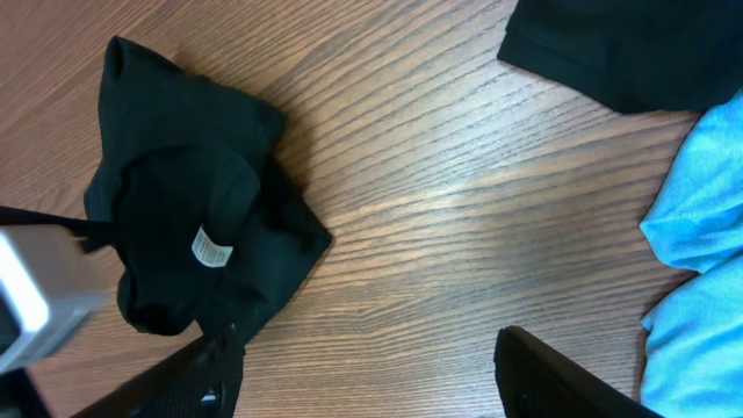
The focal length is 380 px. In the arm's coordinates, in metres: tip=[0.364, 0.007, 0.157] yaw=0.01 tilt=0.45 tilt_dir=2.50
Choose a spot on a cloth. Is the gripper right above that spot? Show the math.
Cloth: pixel (692, 224)
Going straight down, the gripper lands at: (459, 223)
Offset right in the picture ≈ 0.119 m
Offset up in the picture ≈ 0.011 m
Picture right, in the arm's axes = (cos(yaw), sin(yaw)) = (cos(0.01), sin(0.01)) = (1.000, 0.010)
Picture up, in the arm's axes = (-sin(yaw), cos(yaw)) = (-0.010, 1.000)
Move = offset right · picture right + offset up · picture up = 0.119 · (1.000, 0.010) + 0.011 · (-0.010, 1.000) = (0.119, 0.012) m
Goal = tip + move = (0.364, 0.007) + (0.119, 0.012) = (0.483, 0.019) m
Length of the move = √(0.119² + 0.012²) = 0.120 m
Lined up (within 0.02 m)? 0.120 ≥ 0.02, so no
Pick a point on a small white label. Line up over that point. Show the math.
Small white label: pixel (213, 254)
Going straight down, the gripper lands at: (459, 223)
Offset right in the picture ≈ -0.174 m
Offset up in the picture ≈ -0.031 m
Picture right, in the arm's axes = (cos(yaw), sin(yaw)) = (cos(0.01), sin(0.01)) = (1.000, 0.010)
Picture up, in the arm's axes = (-sin(yaw), cos(yaw)) = (-0.010, 1.000)
Move = offset right · picture right + offset up · picture up = -0.174 · (1.000, 0.010) + (-0.031) · (-0.010, 1.000) = (-0.174, -0.033) m
Goal = tip + move = (0.364, 0.007) + (-0.174, -0.033) = (0.190, -0.026) m
Length of the move = √((-0.174)² + (-0.033)²) = 0.177 m
Already lined up (within 0.02 m)? 0.177 ≥ 0.02, so no
